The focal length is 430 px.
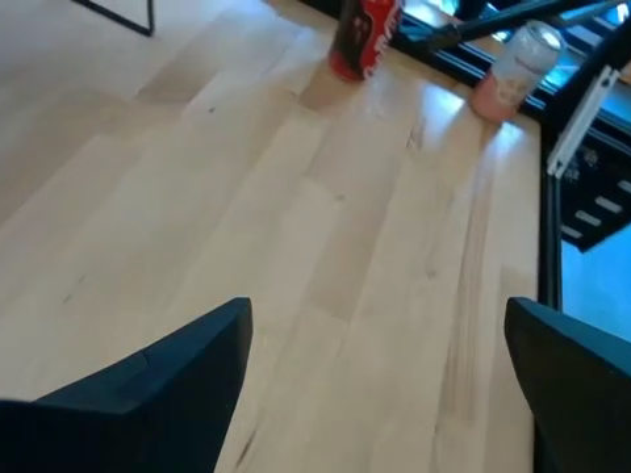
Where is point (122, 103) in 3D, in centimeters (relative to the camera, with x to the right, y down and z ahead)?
(-18.9, -13.1, 42.6)

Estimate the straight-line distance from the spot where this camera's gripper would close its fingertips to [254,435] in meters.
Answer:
0.24

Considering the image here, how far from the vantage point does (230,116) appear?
0.46 m

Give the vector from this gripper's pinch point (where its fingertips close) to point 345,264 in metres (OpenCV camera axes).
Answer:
(0.013, 0.006, 0.290)

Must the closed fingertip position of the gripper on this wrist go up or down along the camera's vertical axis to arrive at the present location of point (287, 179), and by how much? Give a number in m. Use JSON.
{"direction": "up", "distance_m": 0.078}

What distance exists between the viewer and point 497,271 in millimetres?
449

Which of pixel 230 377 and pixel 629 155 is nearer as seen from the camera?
pixel 230 377

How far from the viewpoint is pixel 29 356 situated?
0.29m

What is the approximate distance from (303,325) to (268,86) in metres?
0.29

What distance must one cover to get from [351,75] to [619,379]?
0.52 meters

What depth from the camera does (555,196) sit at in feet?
1.78

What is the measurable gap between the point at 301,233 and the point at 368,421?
17.5 cm

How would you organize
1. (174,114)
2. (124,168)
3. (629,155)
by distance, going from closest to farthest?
(124,168), (174,114), (629,155)

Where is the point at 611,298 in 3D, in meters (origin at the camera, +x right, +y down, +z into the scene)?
(1.211, 0.255, 1.666)

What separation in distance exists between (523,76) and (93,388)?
59.2 centimetres

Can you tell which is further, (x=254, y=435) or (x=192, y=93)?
(x=192, y=93)

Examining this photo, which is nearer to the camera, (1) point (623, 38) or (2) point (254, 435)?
(2) point (254, 435)

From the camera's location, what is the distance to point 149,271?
345mm

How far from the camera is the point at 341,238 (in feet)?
1.35

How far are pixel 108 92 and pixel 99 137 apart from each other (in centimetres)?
6.0

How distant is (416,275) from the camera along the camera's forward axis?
415 mm

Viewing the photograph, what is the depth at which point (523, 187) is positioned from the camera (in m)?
0.54

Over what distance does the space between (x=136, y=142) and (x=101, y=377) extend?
382 millimetres

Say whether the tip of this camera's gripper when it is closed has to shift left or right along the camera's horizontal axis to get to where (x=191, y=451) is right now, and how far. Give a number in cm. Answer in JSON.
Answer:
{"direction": "left", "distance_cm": 3.7}

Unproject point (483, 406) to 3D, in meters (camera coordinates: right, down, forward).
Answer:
(0.146, 0.149, 0.362)

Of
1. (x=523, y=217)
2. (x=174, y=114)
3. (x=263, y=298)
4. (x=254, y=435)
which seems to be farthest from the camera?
(x=523, y=217)

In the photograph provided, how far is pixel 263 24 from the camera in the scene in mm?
557
